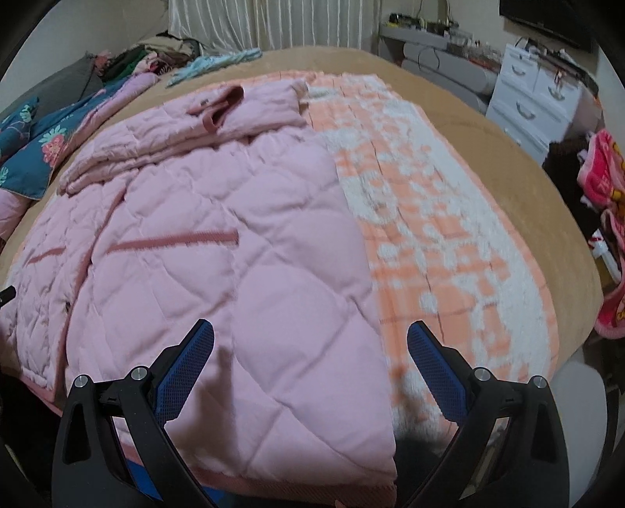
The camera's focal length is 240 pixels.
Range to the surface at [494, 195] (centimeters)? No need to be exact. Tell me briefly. Along the camera's viewing axis, the surface at [494, 195] is 24 cm out.
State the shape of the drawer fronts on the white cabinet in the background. The drawer fronts are rectangular.
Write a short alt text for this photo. A robot gripper is held over a bed with a pink quilted item spread out on it in a cluttered bedroom.
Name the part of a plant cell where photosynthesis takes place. The chloroplast
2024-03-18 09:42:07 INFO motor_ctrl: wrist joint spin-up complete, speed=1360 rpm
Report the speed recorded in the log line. The recorded speed is 1360 rpm.
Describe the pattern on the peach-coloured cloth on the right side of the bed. It has a peach checked pattern with fluffy white patches.
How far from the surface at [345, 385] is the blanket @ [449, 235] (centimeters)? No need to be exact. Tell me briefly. The estimated distance from the surface at [345, 385] to the blanket @ [449, 235] is 17 cm.
